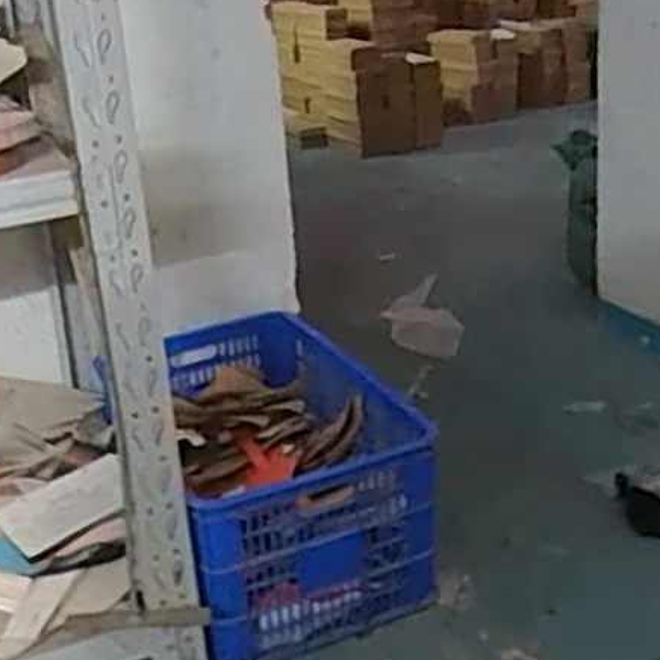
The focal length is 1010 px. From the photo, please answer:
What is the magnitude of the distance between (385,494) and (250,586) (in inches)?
9.64

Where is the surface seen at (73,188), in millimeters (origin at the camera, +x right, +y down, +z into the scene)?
(-307, -168, 1173)

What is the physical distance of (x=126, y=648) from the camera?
1.44 m

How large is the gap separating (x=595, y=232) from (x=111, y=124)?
5.844 ft

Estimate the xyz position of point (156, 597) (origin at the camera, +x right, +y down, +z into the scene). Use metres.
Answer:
(-0.243, 0.368, 1.433)

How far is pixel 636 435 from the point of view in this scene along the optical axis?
2052 mm

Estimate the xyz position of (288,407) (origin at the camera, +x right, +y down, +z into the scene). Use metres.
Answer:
(-0.076, 0.134, 1.795)

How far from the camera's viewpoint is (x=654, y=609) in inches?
64.02

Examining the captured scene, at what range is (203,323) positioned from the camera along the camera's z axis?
2036 mm

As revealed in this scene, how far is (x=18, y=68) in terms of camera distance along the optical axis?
4.786 feet

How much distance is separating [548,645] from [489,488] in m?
0.41

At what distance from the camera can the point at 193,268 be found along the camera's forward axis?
2.02m

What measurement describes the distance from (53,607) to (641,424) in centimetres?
120.6

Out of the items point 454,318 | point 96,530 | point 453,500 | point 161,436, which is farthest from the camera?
point 454,318

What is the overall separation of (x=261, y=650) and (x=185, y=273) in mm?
782

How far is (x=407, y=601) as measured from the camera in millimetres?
1625

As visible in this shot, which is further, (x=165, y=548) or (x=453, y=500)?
(x=453, y=500)

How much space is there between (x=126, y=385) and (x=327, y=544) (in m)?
0.43

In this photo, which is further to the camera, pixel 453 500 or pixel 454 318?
pixel 454 318

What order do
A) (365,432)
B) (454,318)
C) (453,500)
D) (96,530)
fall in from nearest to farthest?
(96,530) < (365,432) < (453,500) < (454,318)

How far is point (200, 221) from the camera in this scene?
1967mm

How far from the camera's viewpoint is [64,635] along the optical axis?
1.41 meters

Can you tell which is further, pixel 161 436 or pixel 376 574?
pixel 376 574
